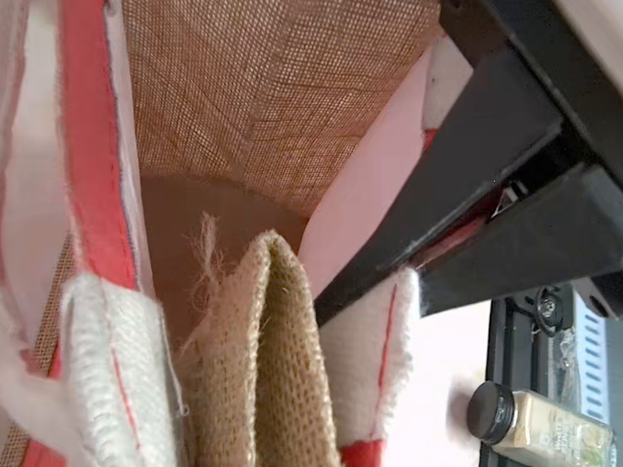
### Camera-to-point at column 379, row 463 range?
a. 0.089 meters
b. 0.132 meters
a.

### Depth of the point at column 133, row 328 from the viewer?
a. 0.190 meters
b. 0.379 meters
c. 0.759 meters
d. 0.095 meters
d.

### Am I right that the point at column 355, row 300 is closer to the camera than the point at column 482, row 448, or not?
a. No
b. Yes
b.

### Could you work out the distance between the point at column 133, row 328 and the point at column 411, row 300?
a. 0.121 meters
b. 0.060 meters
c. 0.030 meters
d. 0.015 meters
b.

